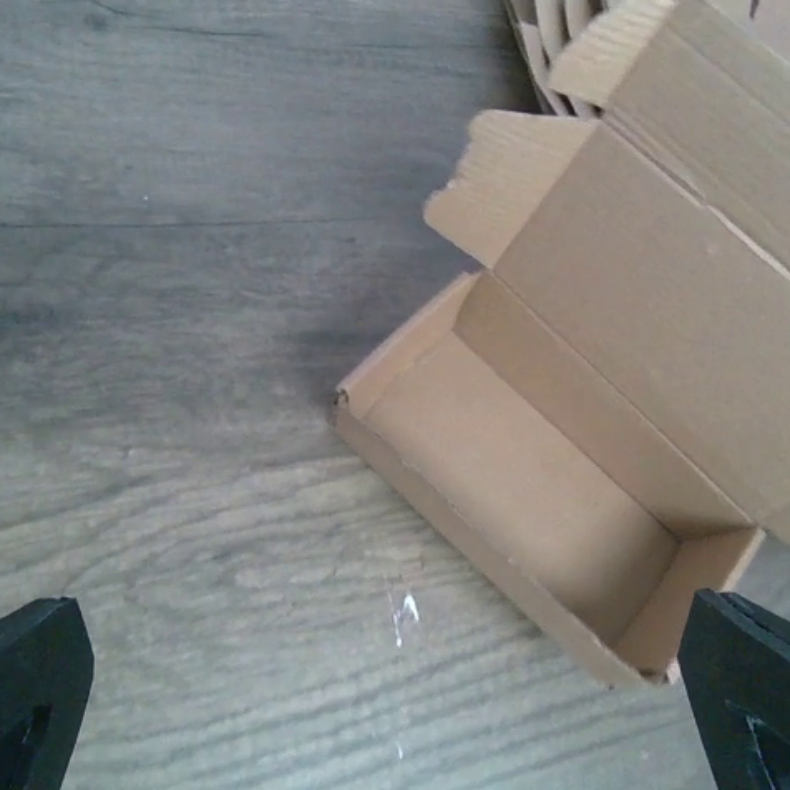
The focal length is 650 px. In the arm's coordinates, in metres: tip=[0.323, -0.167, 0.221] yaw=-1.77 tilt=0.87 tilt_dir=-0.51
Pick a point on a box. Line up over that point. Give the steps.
Box: at (664, 379)
Going straight down, the gripper lands at: (222, 653)
Error right in the picture ≈ 0.175 m
Error up in the picture ≈ 0.113 m
Picture right, in the arm's axes = (cos(yaw), sin(yaw)) = (cos(-1.77), sin(-1.77)) = (-0.198, -0.980)
Picture up, in the arm's axes = (-sin(yaw), cos(yaw)) = (0.980, -0.198)
Move = error right · picture right + error up · picture up = 0.175 · (-0.198, -0.980) + 0.113 · (0.980, -0.198) = (0.076, -0.194) m
New position = tip + move = (0.323, -0.167) + (0.076, -0.194) = (0.399, -0.361) m
Distance to move = √(0.076² + (-0.194)²) = 0.208 m
Lined up before the move (within 0.02 m)? 0.208 ≥ 0.02, so no
